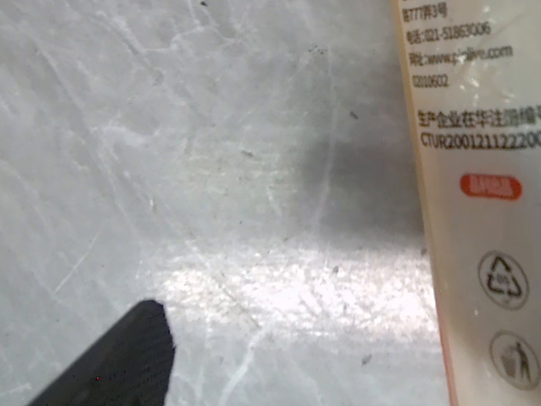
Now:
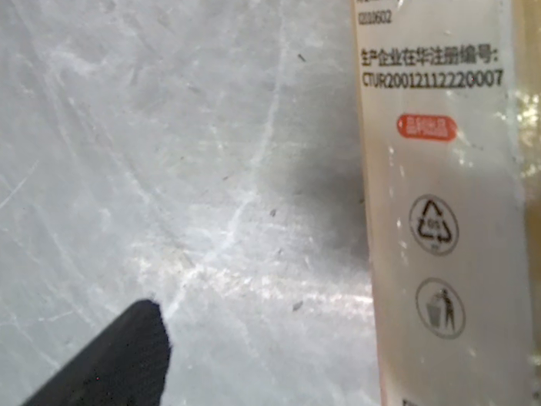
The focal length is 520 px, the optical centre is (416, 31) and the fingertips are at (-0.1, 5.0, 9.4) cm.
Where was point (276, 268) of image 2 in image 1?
[342, 325]
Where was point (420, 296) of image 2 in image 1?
[494, 348]
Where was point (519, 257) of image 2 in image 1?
out of view
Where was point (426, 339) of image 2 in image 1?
[502, 389]
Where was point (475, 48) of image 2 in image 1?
[534, 110]
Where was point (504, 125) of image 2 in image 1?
out of view
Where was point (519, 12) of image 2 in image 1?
out of view
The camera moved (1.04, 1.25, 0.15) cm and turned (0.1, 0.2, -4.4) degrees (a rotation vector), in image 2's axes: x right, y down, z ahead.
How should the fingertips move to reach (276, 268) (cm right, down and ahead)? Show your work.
Same point in image 1: (342, 325)
Lens distortion: small, but non-square pixels can throw off triangulation
Estimated depth ≈ 13.3 cm
Right of the camera ≈ -3.6 cm
Down from the camera ≈ 5.7 cm
Offset = (right, down, depth) - fingertips = (-3.6, 5.7, 13.3) - (-0.1, 5.0, 9.4) = (-3.5, 0.7, 3.9) cm
Between the fingers? no
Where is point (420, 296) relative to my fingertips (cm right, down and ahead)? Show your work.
Same point in image 1: (494, 348)
Lens distortion: small
Corrected for the turn = (494, 348) rotated by (-0.1, -0.2, 4.4) degrees = (468, 354)
Parallax in y = 354 - 296 = 58 px
Pixels from centre = 354 - 31 = 323 px
Depth = (focal length * move down - pixels from centre * move ahead) / parallax = (520 * 1.25 - 323 * 0.15) / 58 = (650 - 48.45) / 58 = 601.55 / 58 = 10.4 cm
Right of the camera ≈ 0.1 cm
Down from the camera ≈ 5.0 cm
Offset = (right, down, depth) - fingertips = (0.1, 5.0, 10.4) - (-0.1, 5.0, 9.4) = (0.2, 0.0, 1.0) cm
Between the fingers? maybe
